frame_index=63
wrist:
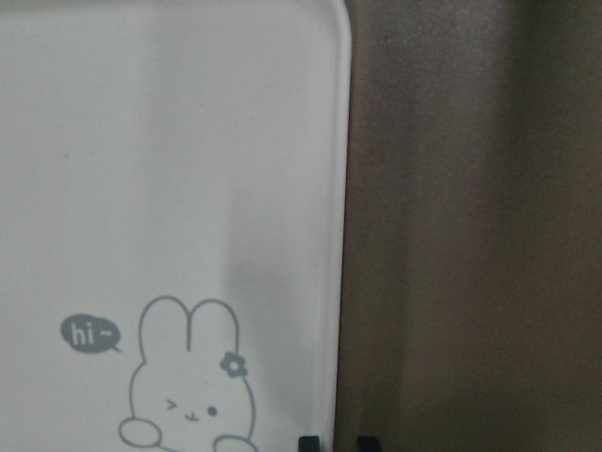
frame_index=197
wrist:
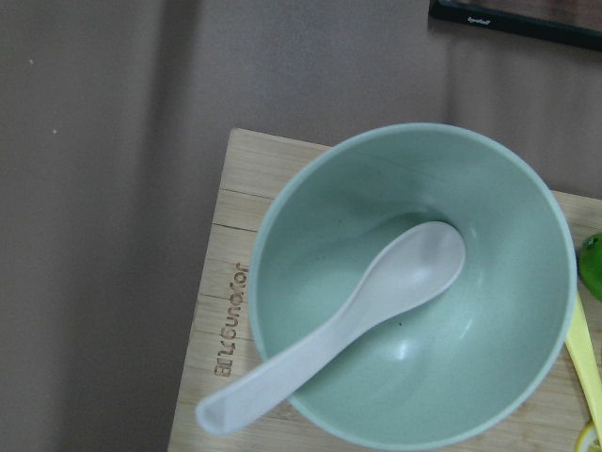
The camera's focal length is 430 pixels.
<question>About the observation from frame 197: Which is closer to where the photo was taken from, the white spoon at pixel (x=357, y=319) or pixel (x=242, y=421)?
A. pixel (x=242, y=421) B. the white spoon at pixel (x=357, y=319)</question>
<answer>A.</answer>
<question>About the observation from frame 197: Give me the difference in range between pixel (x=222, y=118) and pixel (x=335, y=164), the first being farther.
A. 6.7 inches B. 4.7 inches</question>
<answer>B.</answer>
